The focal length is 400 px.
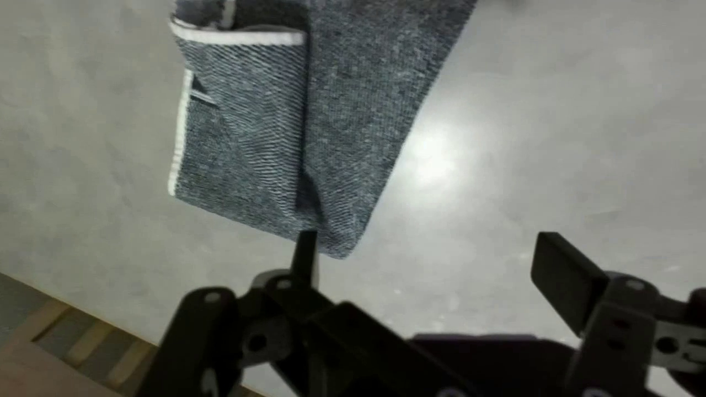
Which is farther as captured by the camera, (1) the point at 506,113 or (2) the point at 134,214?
(2) the point at 134,214

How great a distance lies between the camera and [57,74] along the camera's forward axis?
38.7cm

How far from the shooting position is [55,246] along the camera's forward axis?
19.64 inches

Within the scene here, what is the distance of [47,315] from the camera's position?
1.759 ft

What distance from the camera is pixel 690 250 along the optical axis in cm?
35.1

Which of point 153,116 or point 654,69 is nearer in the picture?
point 654,69

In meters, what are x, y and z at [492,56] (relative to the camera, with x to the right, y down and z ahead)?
(0.105, -0.109, 0.306)

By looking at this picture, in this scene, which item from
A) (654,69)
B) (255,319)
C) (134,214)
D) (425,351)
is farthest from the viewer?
(134,214)

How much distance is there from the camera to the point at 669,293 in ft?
1.229

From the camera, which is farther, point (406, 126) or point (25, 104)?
point (25, 104)

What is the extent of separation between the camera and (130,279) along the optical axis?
501 millimetres

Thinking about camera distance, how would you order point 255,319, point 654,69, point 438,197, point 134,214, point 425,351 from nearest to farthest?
point 425,351 < point 255,319 < point 654,69 < point 438,197 < point 134,214

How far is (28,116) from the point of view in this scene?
1.365 ft

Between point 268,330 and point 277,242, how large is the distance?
0.321 m

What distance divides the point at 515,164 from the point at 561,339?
0.208m

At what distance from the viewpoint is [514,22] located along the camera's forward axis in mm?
293

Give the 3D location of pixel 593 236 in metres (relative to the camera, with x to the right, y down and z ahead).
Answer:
(0.214, 0.032, 0.361)

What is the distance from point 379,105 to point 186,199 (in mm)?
238

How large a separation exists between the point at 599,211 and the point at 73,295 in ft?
2.055

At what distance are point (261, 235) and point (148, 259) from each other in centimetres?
15.5

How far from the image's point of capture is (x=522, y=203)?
357mm

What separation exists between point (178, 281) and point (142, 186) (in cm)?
12.8

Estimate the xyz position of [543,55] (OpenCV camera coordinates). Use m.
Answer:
(0.140, -0.108, 0.300)
